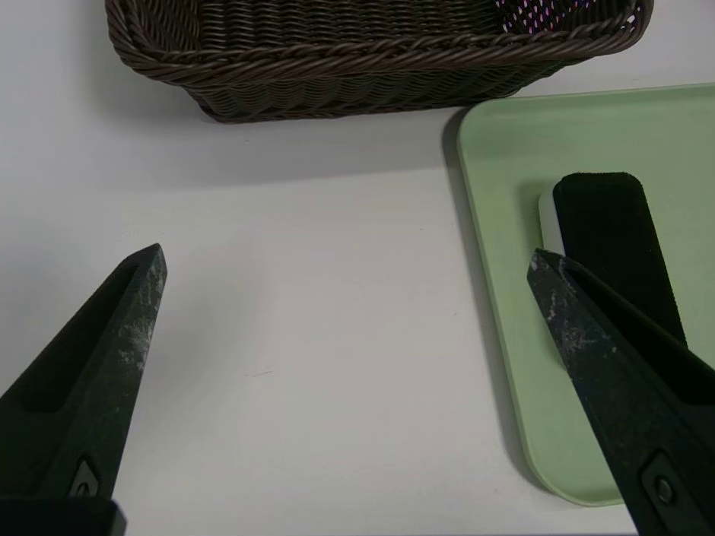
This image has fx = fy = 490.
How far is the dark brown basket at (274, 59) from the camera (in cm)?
27.0
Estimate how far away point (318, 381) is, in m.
0.298
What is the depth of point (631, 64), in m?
0.381
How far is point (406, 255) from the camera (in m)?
0.325
